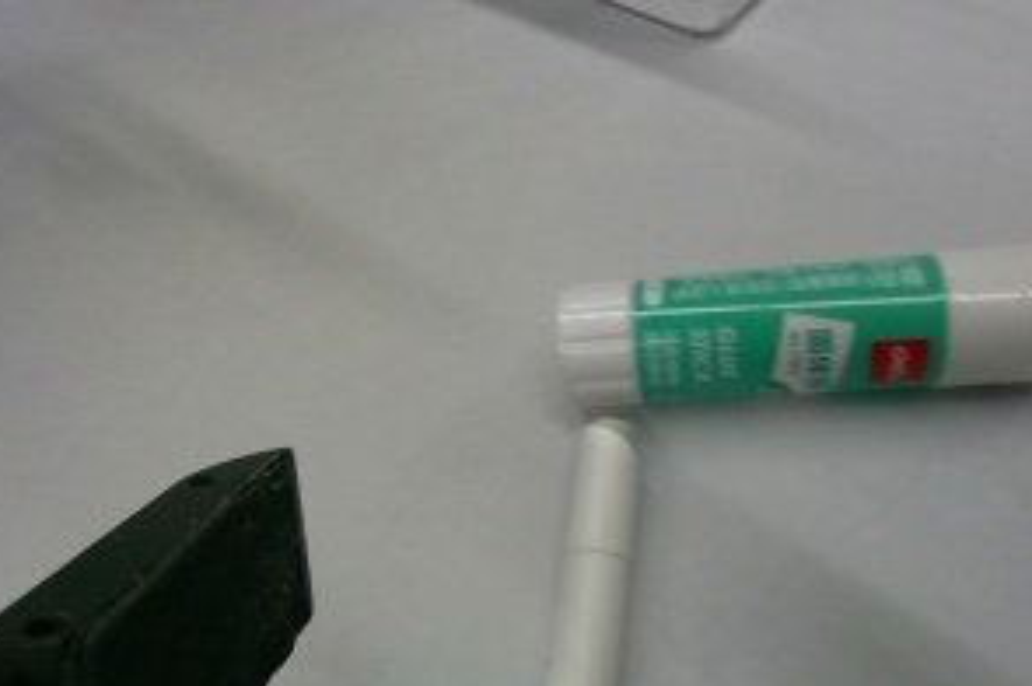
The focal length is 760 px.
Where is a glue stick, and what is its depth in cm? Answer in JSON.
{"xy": [942, 320], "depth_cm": 13.5}
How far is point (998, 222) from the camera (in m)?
0.170
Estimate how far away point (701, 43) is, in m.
0.215
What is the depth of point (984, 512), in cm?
14.0
